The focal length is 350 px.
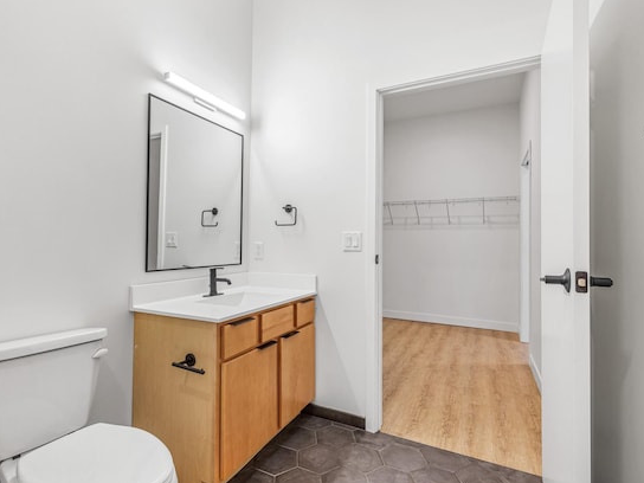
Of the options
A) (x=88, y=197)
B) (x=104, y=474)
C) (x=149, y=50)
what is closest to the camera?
(x=104, y=474)

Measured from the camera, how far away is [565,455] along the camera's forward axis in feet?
3.76

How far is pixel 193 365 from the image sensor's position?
4.67 feet

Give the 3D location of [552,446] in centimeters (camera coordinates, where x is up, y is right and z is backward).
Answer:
(-77, 86, -137)

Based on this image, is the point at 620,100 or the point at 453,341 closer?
the point at 620,100

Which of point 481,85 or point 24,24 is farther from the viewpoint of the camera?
point 481,85

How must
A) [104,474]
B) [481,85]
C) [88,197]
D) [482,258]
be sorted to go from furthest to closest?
[482,258], [481,85], [88,197], [104,474]

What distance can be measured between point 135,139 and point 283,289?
119cm

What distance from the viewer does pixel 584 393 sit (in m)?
1.01

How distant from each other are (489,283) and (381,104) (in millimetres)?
2995

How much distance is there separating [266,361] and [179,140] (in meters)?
1.24

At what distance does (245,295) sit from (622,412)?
1.69m

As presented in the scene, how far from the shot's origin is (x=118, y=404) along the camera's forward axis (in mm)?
1554

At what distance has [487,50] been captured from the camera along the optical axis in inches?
71.3

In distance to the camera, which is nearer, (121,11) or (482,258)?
(121,11)

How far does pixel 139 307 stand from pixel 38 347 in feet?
1.54

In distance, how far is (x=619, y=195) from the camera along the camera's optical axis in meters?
1.23

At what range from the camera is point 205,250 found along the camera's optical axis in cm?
204

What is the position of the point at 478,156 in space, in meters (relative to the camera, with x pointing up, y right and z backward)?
(1.01, 1.86, -4.28)

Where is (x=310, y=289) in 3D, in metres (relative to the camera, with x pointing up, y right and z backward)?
(-0.30, -0.07, -2.18)

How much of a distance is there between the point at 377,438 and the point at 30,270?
1.82m

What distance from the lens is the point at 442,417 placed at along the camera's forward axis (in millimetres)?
2189

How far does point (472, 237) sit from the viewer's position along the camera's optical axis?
4331 mm
